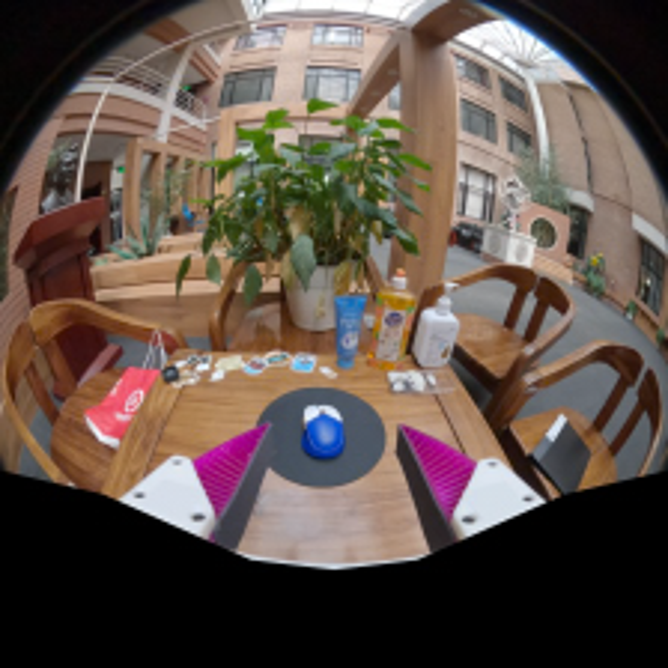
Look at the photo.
Q1. What distance separates point (x=195, y=216) from the camera? Use a full sentence.
A1. The camera is separated from point (x=195, y=216) by 5192mm.

Q2. Need depth of point (x=436, y=338) from the camera. Use a full sentence.
A2. The z-distance from the camera to point (x=436, y=338) is 539mm.

Q3. How far from the camera would you say point (x=150, y=457) is? Use a full sentence.
A3. Point (x=150, y=457) sits 302mm from the camera.

Q4. which is deeper point (x=505, y=502) or point (x=332, y=335)
Use a full sentence.
A4. For point (x=505, y=502) versus point (x=332, y=335), the deeper object is point (x=332, y=335).

Q5. depth from camera for point (x=222, y=129)
Use a full sentence.
A5. The camera is separated from point (x=222, y=129) by 3036mm.

Q6. Report the depth value at point (x=281, y=535). Use a full sentence.
A6. From the lens, point (x=281, y=535) is about 244mm away.

Q7. How far is point (x=505, y=502) away from point (x=195, y=216)? Use a full sentence.
A7. The distance of point (x=505, y=502) from point (x=195, y=216) is about 6813mm.

